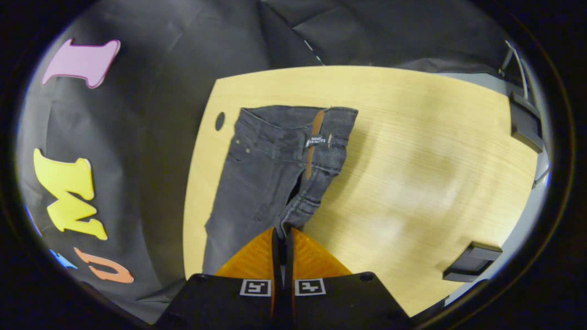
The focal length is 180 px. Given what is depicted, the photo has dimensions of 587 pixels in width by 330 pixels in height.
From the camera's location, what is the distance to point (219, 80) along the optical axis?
1.597ft

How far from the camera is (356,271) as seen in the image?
0.181 m

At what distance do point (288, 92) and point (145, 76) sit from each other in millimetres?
438

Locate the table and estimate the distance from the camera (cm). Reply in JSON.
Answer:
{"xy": [426, 175], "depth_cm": 15.5}

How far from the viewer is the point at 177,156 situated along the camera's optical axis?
50.0cm

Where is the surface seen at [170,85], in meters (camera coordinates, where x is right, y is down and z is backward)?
(-0.364, -0.267, -0.392)

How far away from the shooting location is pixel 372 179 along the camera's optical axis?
192 mm

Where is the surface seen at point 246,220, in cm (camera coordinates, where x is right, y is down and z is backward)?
(-8.3, 11.6, -30.5)

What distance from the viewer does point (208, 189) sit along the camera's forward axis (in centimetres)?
43.9

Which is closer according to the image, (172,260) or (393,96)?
(393,96)

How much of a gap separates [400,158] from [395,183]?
3.2cm

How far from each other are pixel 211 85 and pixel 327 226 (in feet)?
1.860

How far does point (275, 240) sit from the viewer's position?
0.123 meters

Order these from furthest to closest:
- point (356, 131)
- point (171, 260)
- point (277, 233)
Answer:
point (171, 260)
point (356, 131)
point (277, 233)

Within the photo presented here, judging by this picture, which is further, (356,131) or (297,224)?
(356,131)

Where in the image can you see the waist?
[327, 138]

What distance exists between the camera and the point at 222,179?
37.7cm

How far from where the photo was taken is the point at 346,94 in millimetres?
219

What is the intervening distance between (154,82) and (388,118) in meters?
0.577
